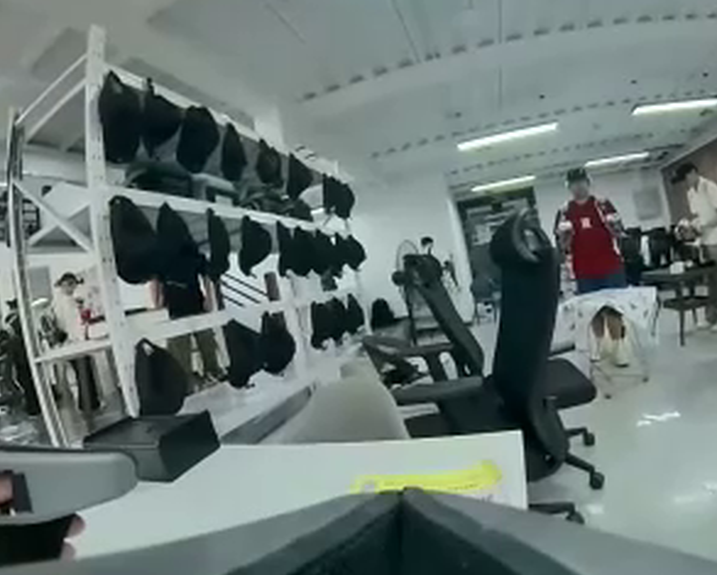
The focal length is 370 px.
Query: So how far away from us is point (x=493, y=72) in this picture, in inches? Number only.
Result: 119.9
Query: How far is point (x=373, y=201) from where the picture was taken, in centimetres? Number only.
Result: 462.6
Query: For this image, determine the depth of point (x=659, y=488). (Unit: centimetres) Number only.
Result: 102.4
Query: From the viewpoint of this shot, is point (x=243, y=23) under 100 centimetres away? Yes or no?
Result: no
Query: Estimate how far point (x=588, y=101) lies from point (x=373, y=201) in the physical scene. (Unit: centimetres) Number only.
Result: 295.3
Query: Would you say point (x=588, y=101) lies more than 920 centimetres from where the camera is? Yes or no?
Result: no
